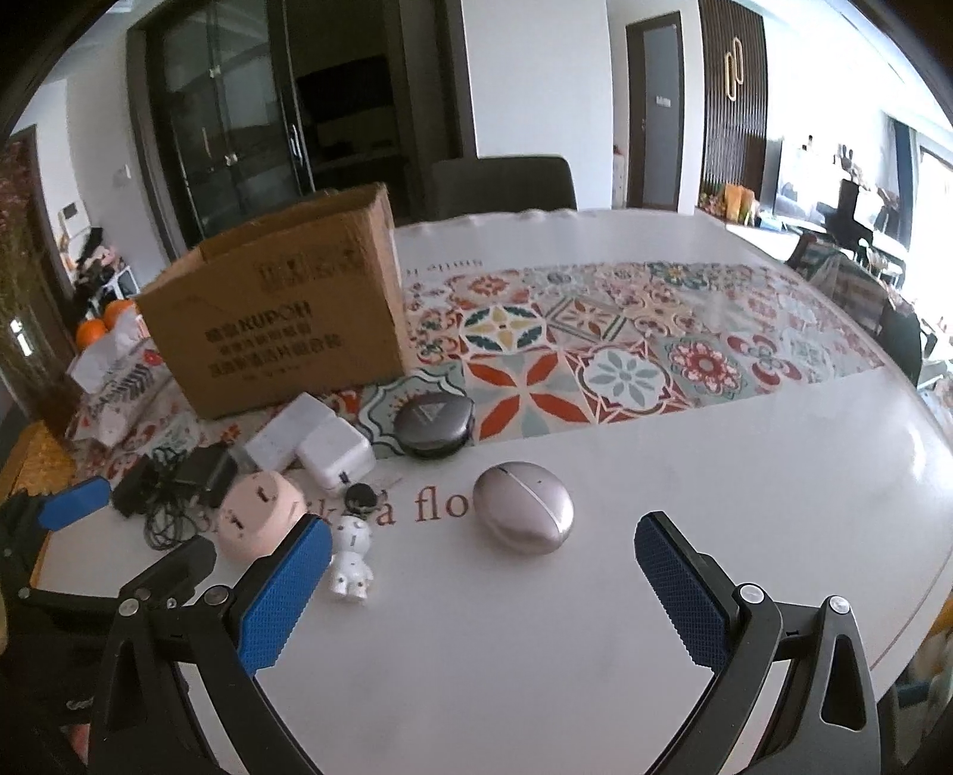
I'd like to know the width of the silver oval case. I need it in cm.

~6.0 cm

